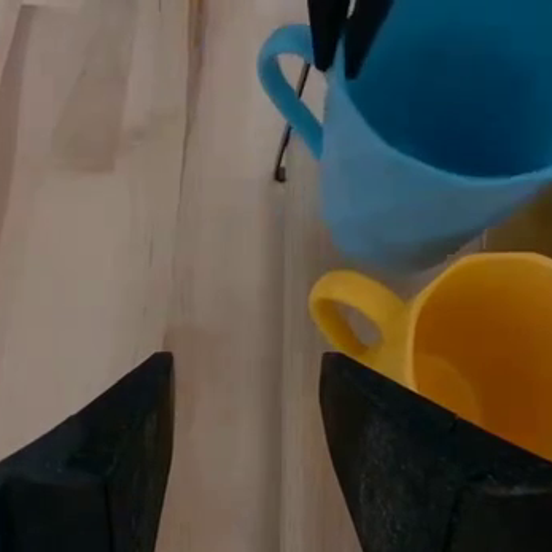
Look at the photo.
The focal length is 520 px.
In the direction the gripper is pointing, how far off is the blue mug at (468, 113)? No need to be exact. Roughly 13 cm.
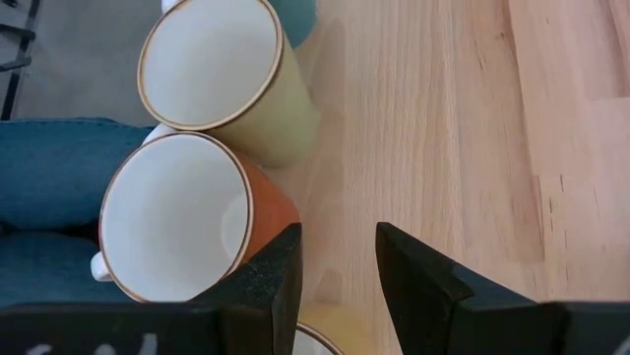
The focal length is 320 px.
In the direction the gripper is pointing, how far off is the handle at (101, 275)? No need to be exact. Roughly 6 cm.
